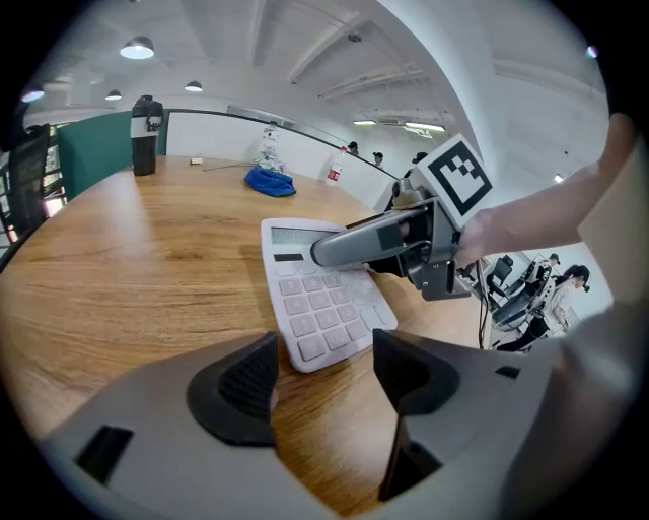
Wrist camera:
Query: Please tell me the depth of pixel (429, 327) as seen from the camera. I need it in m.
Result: 0.173 m.
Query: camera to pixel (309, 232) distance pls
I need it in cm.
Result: 17.8 cm.
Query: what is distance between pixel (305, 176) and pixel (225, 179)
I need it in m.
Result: 0.536 m.
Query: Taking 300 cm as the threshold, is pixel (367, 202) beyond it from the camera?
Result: No.
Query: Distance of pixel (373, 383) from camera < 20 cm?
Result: Yes.
